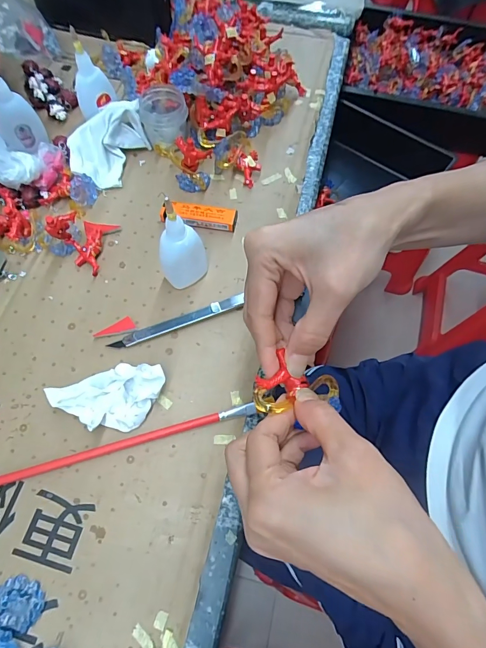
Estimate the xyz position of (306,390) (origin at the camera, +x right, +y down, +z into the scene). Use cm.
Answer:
(3.7, 4.0, 21.9)

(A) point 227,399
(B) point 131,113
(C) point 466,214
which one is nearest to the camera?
(C) point 466,214

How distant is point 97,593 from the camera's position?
0.257 metres

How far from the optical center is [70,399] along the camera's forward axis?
1.014 ft

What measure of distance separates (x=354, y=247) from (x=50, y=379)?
11.07 inches

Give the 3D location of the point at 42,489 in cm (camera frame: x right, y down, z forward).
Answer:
(-16.4, 13.6, 28.6)

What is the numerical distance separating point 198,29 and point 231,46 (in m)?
0.060

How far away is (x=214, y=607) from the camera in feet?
0.862

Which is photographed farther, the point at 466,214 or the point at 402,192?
the point at 466,214

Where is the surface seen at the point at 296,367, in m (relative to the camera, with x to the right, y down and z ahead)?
(0.032, 0.027, 0.224)

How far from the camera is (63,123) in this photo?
1.560 feet

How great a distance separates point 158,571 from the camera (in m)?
0.265

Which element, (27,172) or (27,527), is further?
(27,172)

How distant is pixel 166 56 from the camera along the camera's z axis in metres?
0.497

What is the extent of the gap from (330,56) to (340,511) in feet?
2.043

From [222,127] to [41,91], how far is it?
0.830ft

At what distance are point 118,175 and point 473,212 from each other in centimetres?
35.5

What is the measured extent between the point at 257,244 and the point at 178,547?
0.232m

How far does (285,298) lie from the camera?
0.257m

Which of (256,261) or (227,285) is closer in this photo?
(256,261)

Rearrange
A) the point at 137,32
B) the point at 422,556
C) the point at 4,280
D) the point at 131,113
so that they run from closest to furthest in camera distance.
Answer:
the point at 422,556 → the point at 4,280 → the point at 131,113 → the point at 137,32

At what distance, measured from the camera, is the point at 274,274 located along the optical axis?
213mm

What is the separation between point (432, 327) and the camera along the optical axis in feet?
3.413
